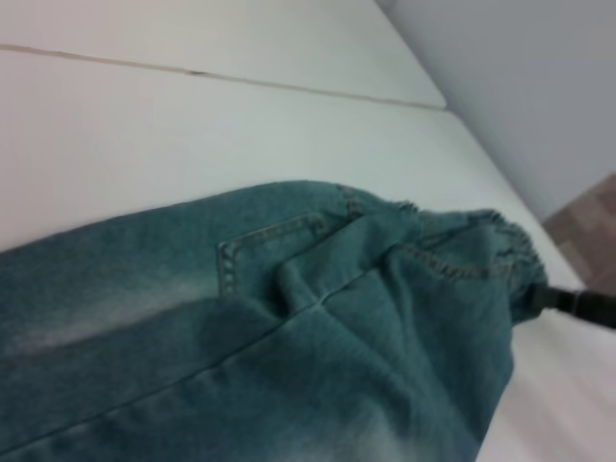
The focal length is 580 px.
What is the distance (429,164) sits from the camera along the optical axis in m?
0.629

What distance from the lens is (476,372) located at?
394 mm

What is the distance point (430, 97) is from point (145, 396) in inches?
24.36

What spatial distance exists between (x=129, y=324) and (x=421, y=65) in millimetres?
664

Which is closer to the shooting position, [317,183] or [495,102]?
[317,183]

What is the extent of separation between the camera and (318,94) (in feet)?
1.798

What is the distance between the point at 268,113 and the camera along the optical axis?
0.466 metres

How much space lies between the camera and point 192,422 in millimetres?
252

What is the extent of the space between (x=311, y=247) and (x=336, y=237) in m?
0.021

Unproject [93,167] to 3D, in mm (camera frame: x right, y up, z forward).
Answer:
(-110, 35, 311)

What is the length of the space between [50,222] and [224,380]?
10.9 centimetres

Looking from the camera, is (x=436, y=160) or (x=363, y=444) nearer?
(x=363, y=444)

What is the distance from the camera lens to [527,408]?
1.534 ft

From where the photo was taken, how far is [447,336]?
0.398 meters

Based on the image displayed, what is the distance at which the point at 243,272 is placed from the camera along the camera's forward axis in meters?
0.329

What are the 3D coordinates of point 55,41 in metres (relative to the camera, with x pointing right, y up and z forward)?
(-0.145, 0.113, 0.347)

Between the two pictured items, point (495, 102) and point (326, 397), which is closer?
point (326, 397)

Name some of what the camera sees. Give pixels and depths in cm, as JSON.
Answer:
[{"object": "shorts", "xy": [289, 337], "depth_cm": 31.2}]
